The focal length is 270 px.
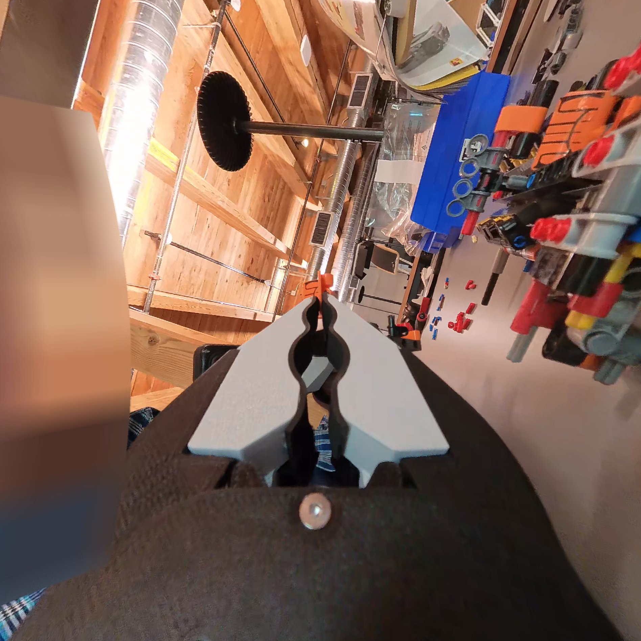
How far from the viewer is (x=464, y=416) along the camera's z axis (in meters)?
0.072

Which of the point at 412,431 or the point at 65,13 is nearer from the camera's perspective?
the point at 412,431

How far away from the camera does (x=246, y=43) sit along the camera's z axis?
130.82 inches

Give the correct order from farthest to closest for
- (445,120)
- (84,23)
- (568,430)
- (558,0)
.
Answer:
1. (84,23)
2. (445,120)
3. (558,0)
4. (568,430)

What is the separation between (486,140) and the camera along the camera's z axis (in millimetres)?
110

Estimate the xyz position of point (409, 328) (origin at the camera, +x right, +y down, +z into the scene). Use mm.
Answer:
(67, 7, 206)

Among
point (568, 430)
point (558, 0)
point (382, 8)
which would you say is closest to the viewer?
point (568, 430)

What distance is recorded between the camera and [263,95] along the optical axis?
12.609 feet

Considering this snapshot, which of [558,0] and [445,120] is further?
[445,120]

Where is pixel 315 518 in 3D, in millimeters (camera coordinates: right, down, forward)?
(-1, 38, 51)

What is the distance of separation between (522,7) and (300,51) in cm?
322.7

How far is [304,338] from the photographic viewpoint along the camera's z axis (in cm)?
10.1

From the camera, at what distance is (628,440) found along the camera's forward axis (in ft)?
0.240

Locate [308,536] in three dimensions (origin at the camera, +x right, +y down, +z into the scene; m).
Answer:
(-0.002, 0.037, 0.046)

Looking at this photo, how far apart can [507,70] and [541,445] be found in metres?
0.767

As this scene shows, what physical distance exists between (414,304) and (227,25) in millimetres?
3995

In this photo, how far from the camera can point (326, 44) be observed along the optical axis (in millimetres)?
4830

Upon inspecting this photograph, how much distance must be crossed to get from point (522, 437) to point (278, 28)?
514.0cm

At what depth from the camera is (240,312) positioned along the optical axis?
3.937m

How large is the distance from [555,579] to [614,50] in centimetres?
23.6

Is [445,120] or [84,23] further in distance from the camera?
[84,23]

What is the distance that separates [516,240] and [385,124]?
530mm

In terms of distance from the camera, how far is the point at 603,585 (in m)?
0.069
